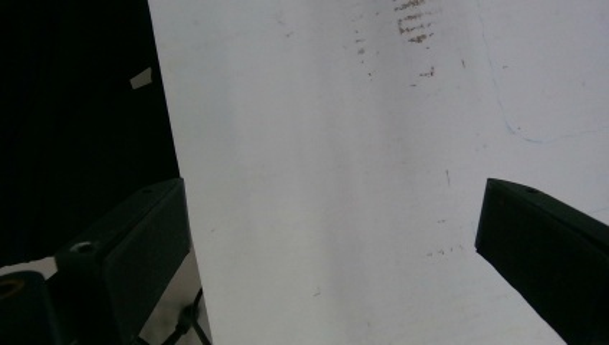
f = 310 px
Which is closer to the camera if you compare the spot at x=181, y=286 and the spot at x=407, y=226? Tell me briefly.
The spot at x=407, y=226, I think.
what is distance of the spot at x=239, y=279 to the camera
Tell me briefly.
Approximately 27.9cm.
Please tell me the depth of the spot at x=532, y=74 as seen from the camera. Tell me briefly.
28.5cm, roughly.
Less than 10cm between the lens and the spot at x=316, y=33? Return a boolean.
False
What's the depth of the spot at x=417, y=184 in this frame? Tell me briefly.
The camera is 28.2cm from the spot at x=417, y=184.
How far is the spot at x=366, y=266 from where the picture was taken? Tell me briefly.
27.9cm from the camera.
